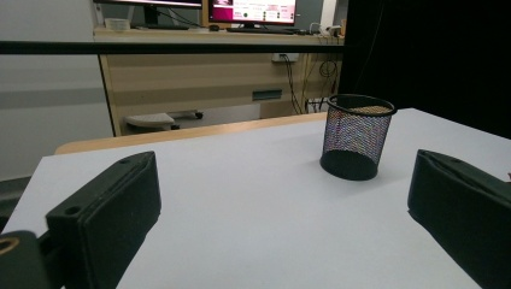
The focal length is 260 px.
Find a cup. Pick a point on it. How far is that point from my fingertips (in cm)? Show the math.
Where the fingertips would meet: pixel (277, 161), depth ≈ 11.4 cm
Cup: pixel (359, 117), depth ≈ 32.0 cm
Ahead = object depth - fingertip depth = 32.0 - 11.4 = 20.6 cm
Right of the fingertips ≈ 11.8 cm
Down from the fingertips ≈ -4.1 cm
Distance = √(ahead² + right² + down²) = √(20.6² + 11.8² + (-4.1)²) = 24.1 cm
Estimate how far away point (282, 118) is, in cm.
62.8
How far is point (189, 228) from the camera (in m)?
0.26
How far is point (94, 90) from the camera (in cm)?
121.7
